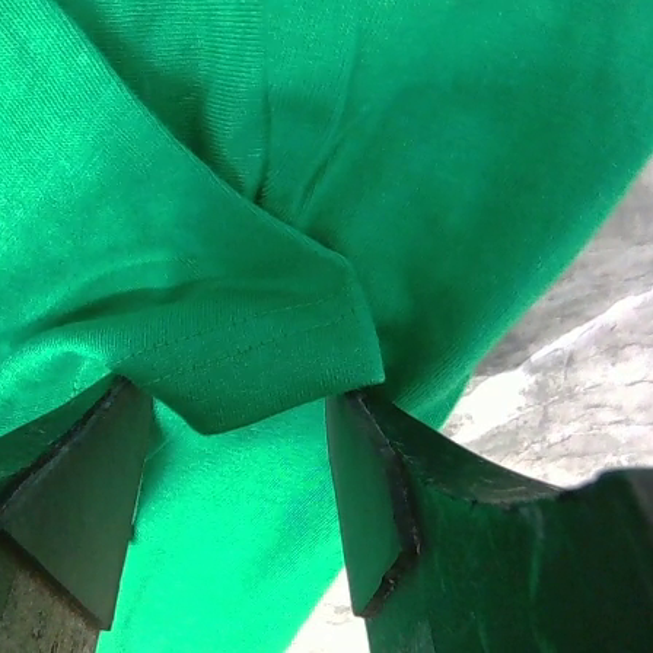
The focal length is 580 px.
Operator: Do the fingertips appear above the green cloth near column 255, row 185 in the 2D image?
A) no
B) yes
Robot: A
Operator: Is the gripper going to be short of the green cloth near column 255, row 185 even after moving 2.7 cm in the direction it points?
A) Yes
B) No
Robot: B
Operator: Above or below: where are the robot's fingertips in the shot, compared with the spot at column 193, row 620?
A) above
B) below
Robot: A
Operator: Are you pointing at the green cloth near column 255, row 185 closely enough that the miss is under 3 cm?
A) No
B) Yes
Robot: A
